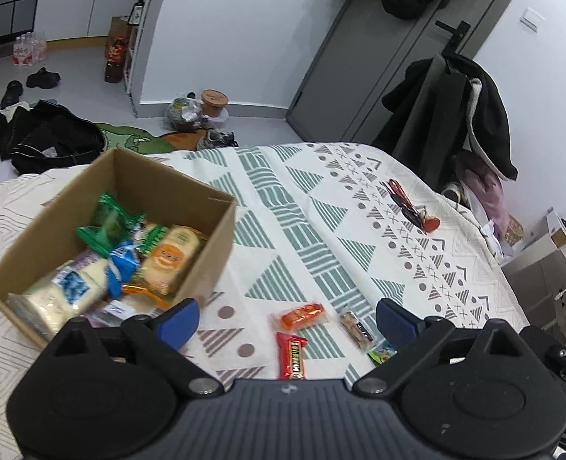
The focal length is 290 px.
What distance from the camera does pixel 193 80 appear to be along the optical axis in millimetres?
1197

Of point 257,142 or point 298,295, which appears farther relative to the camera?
point 257,142

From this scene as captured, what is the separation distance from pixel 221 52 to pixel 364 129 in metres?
0.78

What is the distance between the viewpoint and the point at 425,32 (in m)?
0.92

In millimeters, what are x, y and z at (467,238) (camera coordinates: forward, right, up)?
(581, 437, -20)

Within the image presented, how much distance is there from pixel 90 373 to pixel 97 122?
53.76 inches

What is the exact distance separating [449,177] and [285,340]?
0.80 metres

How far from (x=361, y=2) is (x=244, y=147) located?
4.249ft

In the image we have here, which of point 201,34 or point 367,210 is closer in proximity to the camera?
point 367,210

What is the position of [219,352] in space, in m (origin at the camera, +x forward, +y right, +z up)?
(0.259, -0.063, -0.119)

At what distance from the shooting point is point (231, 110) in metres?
1.44

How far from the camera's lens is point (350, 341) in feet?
1.05

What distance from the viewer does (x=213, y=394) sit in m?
0.06

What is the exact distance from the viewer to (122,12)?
143.6 cm

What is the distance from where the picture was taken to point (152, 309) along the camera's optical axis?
0.22 m

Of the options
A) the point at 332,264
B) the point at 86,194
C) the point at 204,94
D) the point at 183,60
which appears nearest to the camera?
the point at 86,194

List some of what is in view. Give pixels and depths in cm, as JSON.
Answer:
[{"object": "green packet", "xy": [380, 352], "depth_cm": 31.3}, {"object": "patterned bed cover", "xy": [291, 215], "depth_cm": 43.1}, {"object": "red bar", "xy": [291, 355], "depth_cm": 27.3}, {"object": "orange packet", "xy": [300, 315], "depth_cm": 30.0}, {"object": "cardboard box", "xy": [199, 195], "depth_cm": 26.8}, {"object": "brown bar", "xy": [355, 329], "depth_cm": 31.9}]

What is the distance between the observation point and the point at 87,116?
103.6 cm
